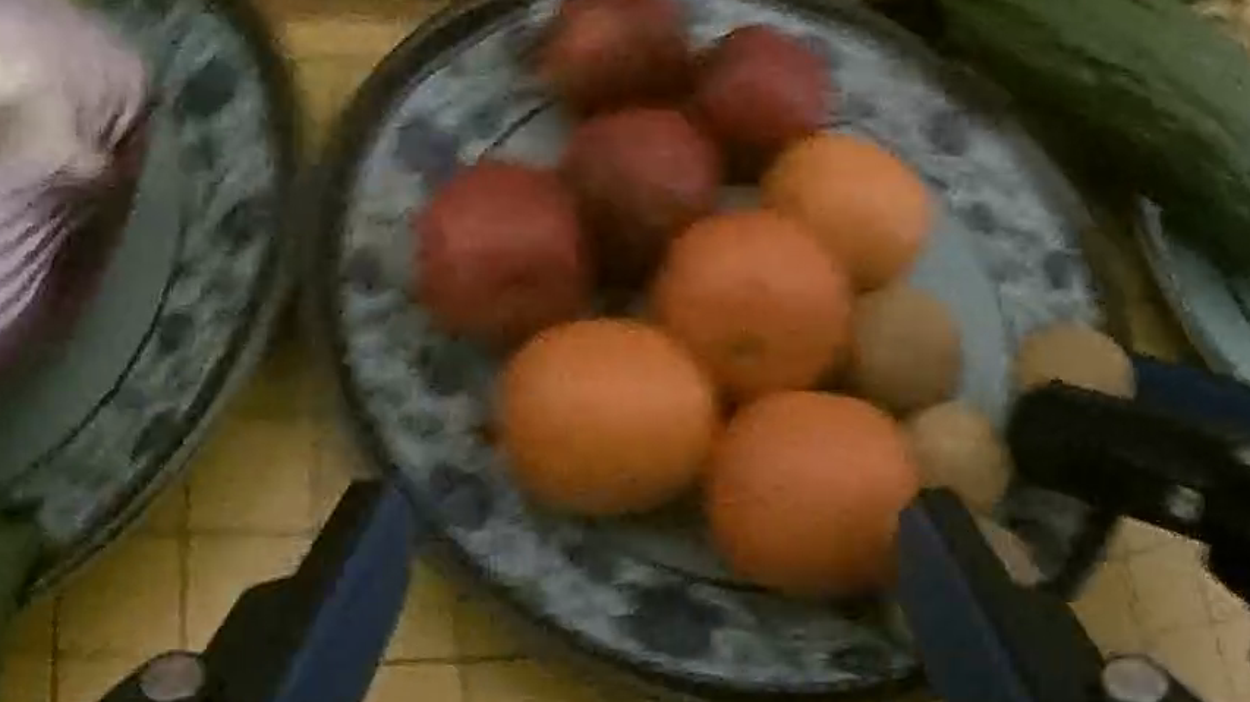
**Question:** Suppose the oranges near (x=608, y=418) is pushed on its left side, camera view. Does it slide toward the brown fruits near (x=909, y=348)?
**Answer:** yes

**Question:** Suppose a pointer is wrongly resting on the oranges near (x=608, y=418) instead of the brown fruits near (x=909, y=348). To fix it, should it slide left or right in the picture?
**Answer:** right

